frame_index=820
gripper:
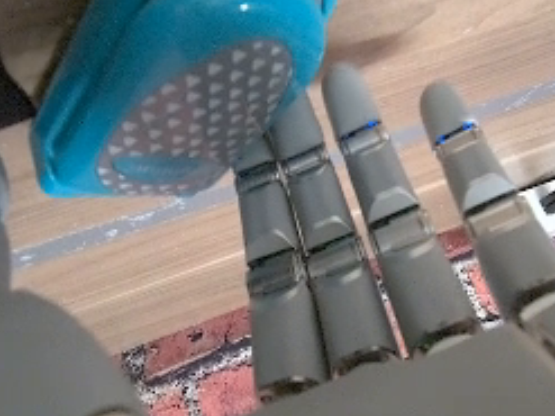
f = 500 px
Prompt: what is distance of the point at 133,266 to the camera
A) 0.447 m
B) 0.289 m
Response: B)

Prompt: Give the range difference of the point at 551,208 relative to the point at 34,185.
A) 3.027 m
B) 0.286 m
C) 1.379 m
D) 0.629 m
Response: B)

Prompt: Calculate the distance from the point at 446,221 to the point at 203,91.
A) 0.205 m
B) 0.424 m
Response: B)

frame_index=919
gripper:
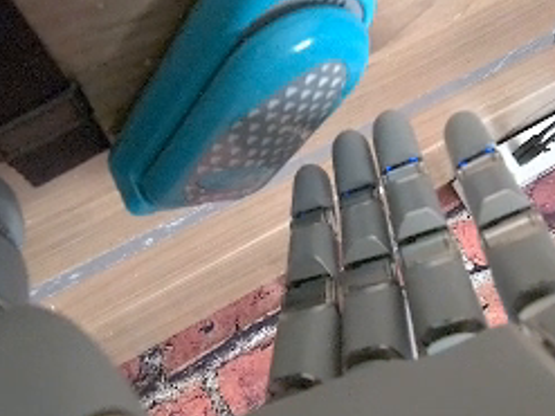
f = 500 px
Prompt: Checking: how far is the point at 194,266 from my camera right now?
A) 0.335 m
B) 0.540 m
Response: A)

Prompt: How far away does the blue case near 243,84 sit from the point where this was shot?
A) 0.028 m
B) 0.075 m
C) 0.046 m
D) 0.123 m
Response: D)

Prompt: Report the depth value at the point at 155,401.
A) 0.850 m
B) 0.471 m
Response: B)

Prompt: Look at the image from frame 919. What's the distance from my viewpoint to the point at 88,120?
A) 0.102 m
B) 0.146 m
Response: B)

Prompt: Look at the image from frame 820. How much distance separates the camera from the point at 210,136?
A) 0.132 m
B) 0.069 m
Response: A)

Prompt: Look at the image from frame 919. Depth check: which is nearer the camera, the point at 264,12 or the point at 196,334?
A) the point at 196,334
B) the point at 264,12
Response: B)

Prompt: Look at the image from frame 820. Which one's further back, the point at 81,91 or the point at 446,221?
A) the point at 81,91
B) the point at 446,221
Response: B)

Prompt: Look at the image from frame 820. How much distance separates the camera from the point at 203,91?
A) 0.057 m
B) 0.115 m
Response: B)

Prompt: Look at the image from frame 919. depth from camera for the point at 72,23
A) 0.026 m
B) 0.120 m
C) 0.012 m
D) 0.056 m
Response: B)

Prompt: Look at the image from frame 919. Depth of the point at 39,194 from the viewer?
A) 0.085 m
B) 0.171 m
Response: B)

